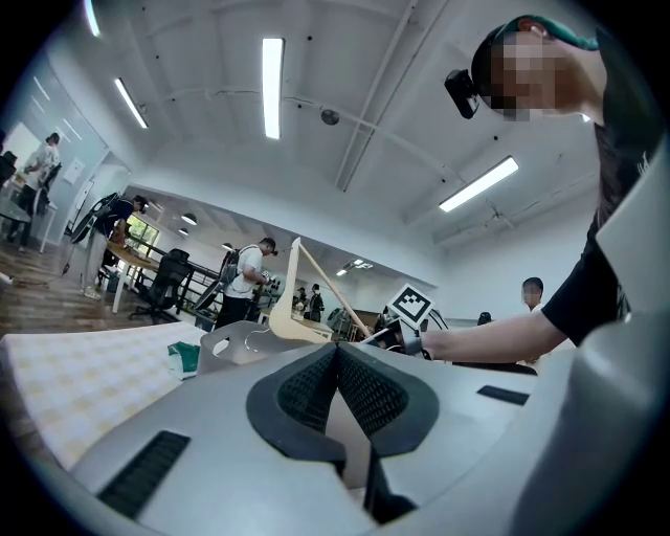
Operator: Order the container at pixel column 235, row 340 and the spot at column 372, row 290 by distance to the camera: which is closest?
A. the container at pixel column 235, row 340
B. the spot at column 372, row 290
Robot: A
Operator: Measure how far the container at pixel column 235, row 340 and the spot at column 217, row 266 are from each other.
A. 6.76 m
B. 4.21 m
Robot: A
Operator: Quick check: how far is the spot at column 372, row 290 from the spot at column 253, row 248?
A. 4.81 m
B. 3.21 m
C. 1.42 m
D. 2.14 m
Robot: A
